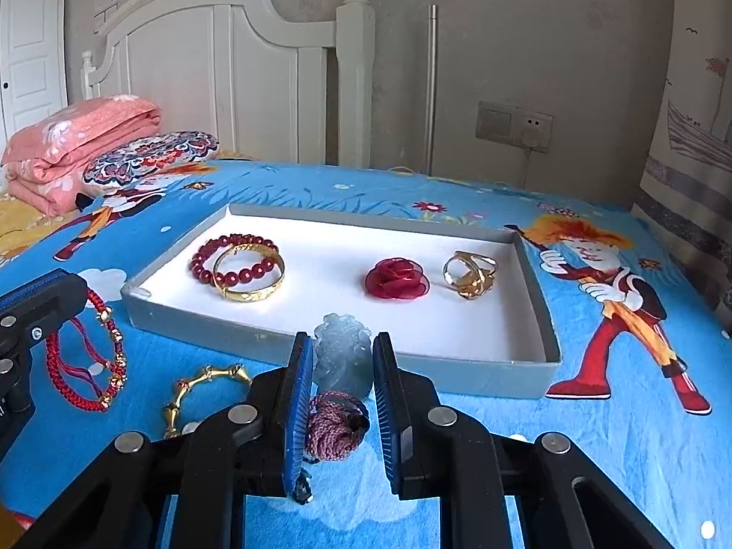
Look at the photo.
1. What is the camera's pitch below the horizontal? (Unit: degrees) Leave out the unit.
33
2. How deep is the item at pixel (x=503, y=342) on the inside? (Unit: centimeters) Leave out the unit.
2.8
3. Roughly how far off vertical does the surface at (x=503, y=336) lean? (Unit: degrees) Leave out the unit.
87
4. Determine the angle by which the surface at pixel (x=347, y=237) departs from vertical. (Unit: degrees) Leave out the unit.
60
